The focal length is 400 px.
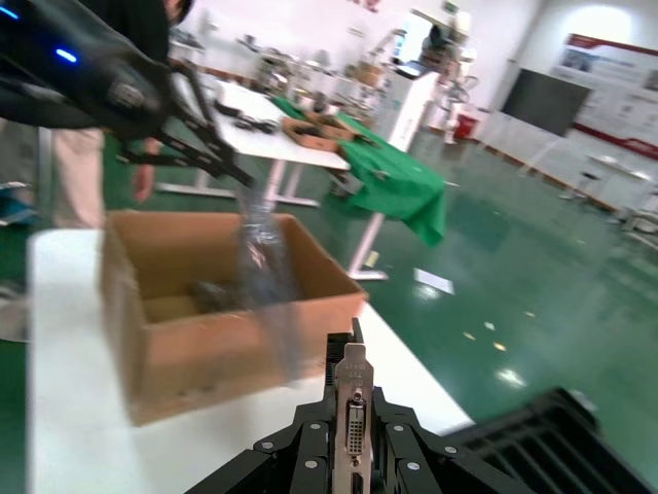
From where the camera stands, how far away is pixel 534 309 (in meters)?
2.961

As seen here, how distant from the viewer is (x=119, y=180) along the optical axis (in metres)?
2.514

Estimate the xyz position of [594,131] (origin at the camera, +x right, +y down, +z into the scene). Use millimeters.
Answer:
(4577, -2051, 6919)

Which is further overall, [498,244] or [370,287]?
[498,244]

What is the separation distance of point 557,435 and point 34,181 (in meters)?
1.436

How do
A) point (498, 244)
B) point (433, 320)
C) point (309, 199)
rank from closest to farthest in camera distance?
point (433, 320) → point (309, 199) → point (498, 244)

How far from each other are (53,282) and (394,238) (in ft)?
9.065

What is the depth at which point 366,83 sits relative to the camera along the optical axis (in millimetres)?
6406

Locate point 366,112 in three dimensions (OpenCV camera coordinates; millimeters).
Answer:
(618, -2383, 7021)

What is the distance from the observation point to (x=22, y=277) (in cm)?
155.1

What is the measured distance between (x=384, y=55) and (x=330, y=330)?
26.140 ft

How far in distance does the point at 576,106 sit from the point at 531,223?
3.337m

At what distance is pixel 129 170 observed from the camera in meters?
2.675

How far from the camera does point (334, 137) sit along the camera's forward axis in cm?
207.3

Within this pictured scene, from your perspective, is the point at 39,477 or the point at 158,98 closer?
the point at 158,98

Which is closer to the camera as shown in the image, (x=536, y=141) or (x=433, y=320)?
(x=433, y=320)

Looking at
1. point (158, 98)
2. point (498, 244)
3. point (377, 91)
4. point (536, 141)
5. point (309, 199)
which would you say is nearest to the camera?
point (158, 98)

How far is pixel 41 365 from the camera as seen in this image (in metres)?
0.513

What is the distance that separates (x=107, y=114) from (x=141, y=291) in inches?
14.81

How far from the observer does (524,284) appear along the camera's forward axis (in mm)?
3323

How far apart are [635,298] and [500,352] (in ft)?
9.115

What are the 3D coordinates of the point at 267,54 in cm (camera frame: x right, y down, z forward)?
(-96.4, -297.4, 610.2)

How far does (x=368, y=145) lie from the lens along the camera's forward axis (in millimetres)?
2210
